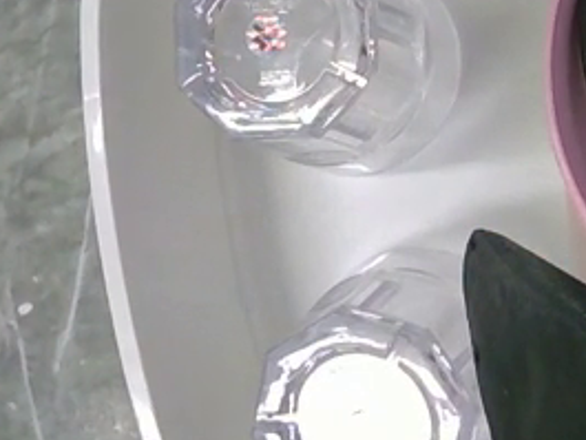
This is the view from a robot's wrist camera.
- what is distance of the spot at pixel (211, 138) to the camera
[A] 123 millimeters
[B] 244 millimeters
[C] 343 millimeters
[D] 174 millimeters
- [C] 343 millimeters
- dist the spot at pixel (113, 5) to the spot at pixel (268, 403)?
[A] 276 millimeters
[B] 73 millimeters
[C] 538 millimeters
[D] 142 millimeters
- [D] 142 millimeters
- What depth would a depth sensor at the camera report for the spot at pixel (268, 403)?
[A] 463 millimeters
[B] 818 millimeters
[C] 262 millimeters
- [C] 262 millimeters
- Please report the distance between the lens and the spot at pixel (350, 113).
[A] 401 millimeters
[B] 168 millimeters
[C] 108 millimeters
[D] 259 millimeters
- [D] 259 millimeters
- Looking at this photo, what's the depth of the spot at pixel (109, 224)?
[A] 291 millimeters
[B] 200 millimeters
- [A] 291 millimeters
